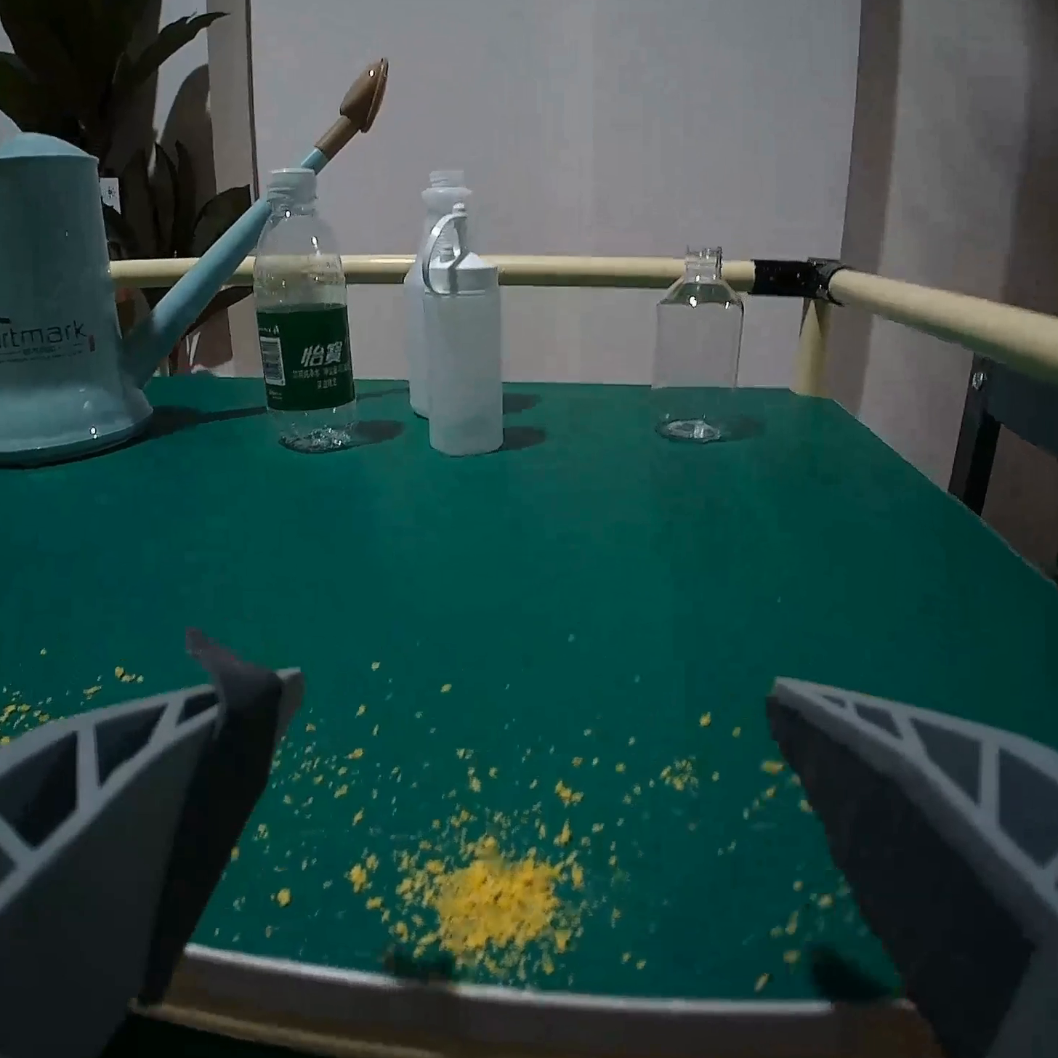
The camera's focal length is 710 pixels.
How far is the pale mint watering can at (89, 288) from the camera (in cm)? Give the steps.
Actual size ≈ 21.7 cm
Opposite edges: (31, 133), (142, 429)
Size in the image = √((142 - 31)² + (429 - 133)²) = 316 px
Depth = focal length · actual size / size in the image = 710 · 21.7 / 316 = 48.8 cm
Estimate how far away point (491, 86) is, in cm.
148.1
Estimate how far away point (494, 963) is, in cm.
14.6
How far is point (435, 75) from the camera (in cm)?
148.5
